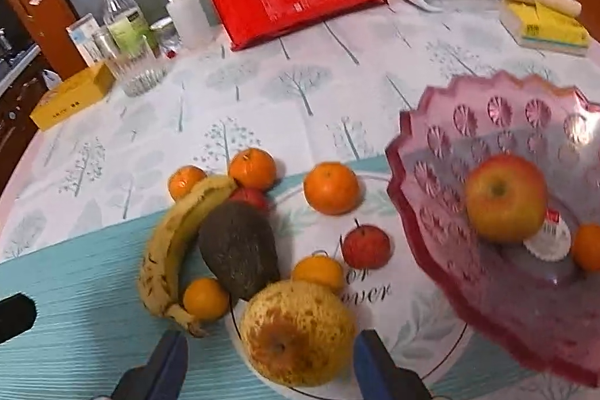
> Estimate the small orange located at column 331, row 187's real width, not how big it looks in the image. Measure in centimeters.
About 4.6 centimeters across.
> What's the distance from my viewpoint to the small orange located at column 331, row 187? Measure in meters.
0.272 meters from the camera.
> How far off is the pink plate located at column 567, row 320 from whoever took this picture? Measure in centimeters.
I'd say 17.1 centimeters.
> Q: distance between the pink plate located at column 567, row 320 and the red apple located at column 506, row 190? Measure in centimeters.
Around 10.1 centimeters, point to point.
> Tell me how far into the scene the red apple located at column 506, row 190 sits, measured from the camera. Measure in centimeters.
Depth: 19.7 centimeters.
